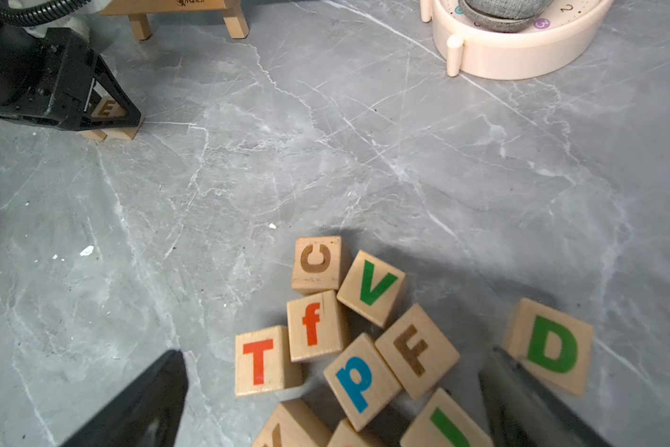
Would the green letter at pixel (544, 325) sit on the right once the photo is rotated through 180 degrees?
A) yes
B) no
B
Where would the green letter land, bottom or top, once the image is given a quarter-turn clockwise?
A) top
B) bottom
B
